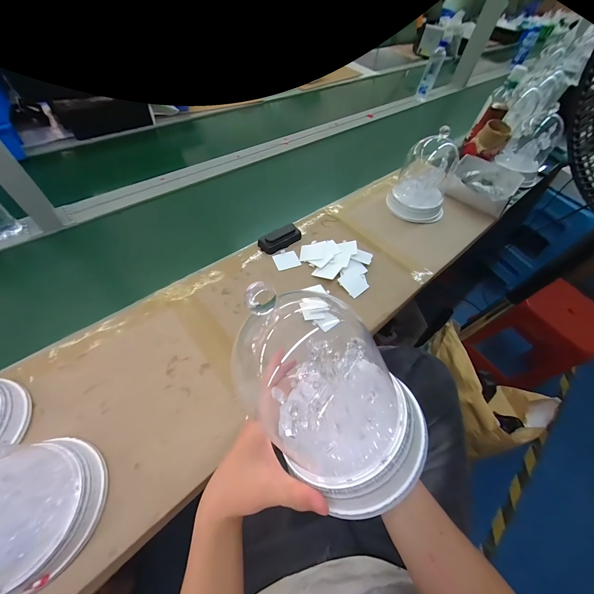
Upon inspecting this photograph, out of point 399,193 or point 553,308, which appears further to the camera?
point 553,308

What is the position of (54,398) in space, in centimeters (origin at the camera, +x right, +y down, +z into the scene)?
(-36.8, 15.3, 38.9)

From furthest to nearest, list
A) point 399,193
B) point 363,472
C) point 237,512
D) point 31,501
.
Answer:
point 399,193, point 31,501, point 237,512, point 363,472

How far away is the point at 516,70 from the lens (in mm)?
879

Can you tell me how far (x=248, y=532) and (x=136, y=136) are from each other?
1.188 m

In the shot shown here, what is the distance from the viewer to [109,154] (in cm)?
91.0

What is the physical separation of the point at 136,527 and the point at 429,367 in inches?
21.00

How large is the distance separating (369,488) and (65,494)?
360mm

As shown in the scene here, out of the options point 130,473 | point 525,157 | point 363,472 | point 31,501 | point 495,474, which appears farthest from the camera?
point 495,474

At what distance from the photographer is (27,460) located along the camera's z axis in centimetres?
30.2

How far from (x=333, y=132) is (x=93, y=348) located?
1.134 meters

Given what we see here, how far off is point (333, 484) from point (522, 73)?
1.350 meters

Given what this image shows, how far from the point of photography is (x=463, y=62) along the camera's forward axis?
1.429 metres

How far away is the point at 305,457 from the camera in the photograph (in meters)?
0.238

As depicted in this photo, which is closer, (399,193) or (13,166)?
(13,166)

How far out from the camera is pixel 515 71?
0.890m

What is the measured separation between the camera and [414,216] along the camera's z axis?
2.343 ft

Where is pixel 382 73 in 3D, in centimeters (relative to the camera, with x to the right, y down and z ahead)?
(67.3, -176.6, 203.2)

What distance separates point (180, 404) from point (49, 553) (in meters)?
0.189

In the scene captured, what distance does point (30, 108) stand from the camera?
0.879 meters

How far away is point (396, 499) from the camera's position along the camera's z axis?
0.214 metres

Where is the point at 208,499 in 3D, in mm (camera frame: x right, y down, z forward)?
(-91, 207, 264)

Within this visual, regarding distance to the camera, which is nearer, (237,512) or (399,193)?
(237,512)
